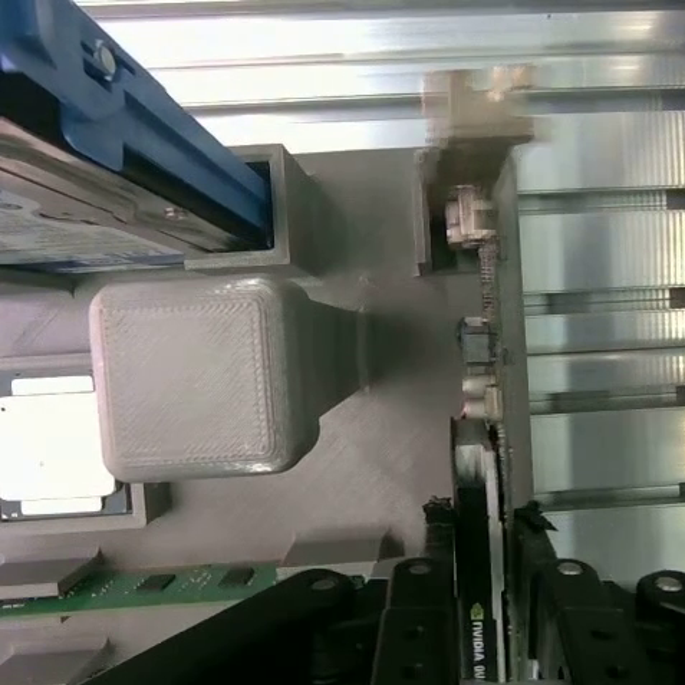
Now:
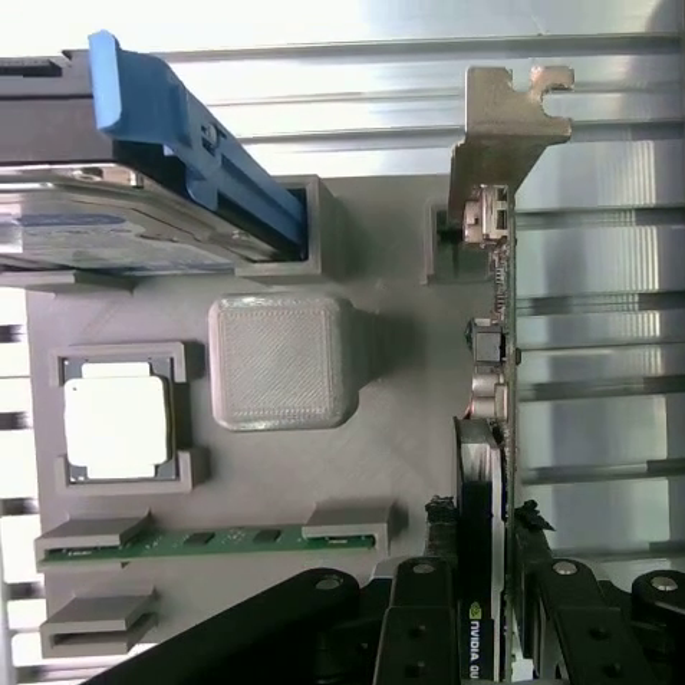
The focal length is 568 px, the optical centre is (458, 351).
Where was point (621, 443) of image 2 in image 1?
[649, 462]
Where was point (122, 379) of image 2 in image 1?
[60, 396]
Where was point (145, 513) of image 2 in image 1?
[94, 552]
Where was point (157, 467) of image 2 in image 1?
[104, 499]
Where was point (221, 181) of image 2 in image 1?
[131, 133]
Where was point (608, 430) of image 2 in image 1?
[635, 447]
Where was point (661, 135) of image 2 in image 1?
out of view
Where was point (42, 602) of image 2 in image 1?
out of view
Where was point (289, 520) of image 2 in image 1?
[265, 556]
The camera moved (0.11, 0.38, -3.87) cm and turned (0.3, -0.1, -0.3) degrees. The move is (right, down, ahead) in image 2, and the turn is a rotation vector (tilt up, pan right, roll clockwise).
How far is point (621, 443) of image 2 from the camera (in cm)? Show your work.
Match in image 1: (649, 462)
Lens distortion: small
Corrected for the turn = (649, 462) rotated by (-0.3, 0.1, 0.3) degrees = (650, 466)
Shift in x = 650 - 621 = 29 px
Pixels from centre = 650 - 458 = 192 px
Depth = (focal length * move right - pixels from centre * move ahead) / shift = (568 * 0.11 - 192 * (-3.87)) / 29 = (62.48 - (-743.04)) / 29 = 805.52 / 29 = 27.8 cm
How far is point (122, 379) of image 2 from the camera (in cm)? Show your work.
Match in image 1: (60, 396)
Lens distortion: small
Corrected for the turn = (60, 396) rotated by (-0.3, 0.1, 0.3) degrees = (61, 397)
Shift in x = 61 - 122 = -61 px
Pixels from centre = 61 - 458 = -397 px
Depth = (focal length * move right - pixels from centre * move ahead) / shift = (568 * 0.11 - (-397) * (-3.87)) / (-61) = (62.48 - 1536.39) / (-61) = -1473.91 / (-61) = 24.2 cm
